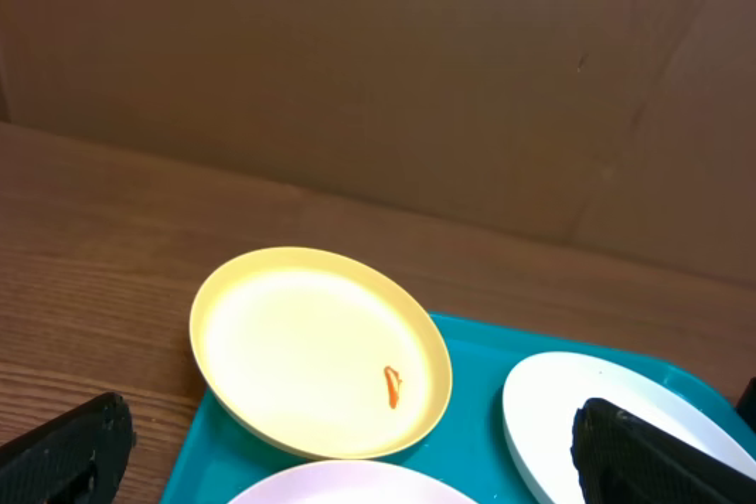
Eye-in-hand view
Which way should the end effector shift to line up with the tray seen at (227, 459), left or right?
left
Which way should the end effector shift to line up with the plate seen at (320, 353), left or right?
left
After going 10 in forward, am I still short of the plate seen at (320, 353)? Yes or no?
no
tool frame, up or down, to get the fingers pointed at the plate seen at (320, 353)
down
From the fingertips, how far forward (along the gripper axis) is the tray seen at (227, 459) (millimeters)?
110 mm
